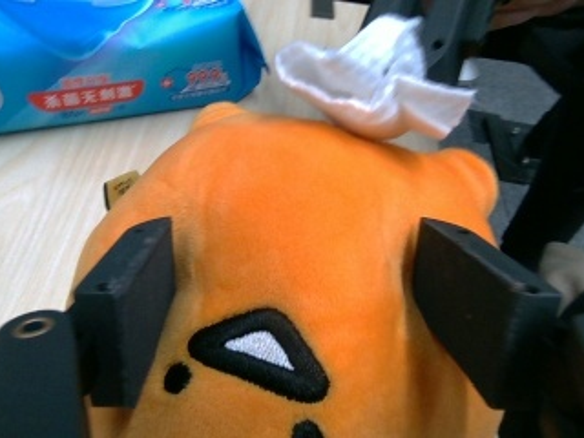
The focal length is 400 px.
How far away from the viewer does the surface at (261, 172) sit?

Roughly 111 mm.

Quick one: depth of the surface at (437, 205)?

Roughly 107 mm.

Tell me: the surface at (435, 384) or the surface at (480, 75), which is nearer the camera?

The surface at (435, 384).

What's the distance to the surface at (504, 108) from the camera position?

Roughly 1442 mm.

